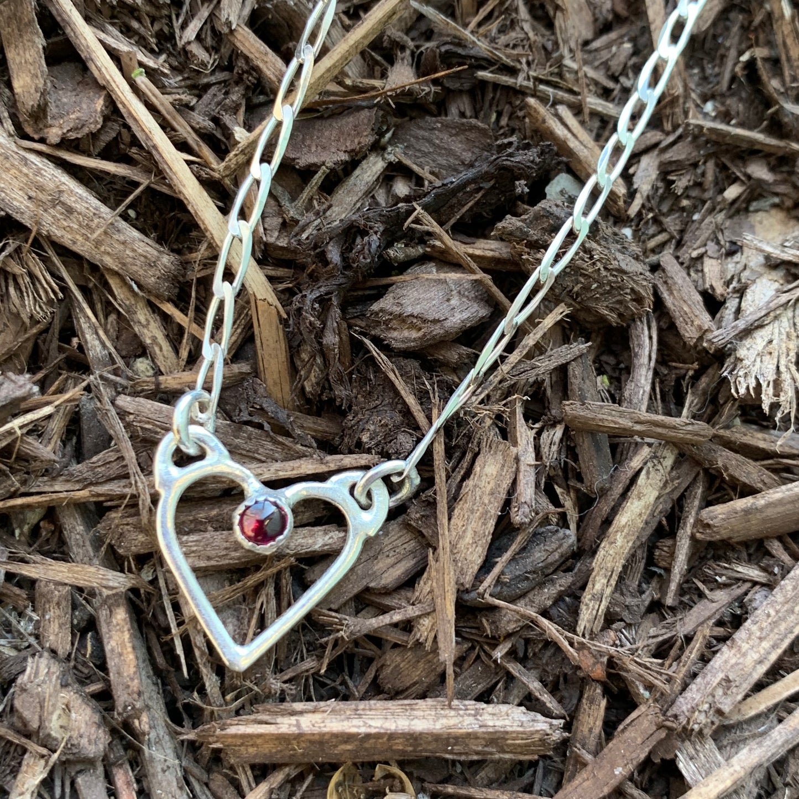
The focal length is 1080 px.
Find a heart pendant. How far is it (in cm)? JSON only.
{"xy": [258, 533], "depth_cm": 9.4}
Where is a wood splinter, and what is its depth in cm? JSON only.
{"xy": [382, 731], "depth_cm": 9.2}
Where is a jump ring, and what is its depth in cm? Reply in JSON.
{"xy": [186, 418], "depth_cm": 9.4}
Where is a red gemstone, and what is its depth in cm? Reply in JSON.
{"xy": [263, 522], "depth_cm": 9.3}
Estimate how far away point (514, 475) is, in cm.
10.1
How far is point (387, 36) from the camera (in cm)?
11.0
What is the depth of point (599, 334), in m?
0.108
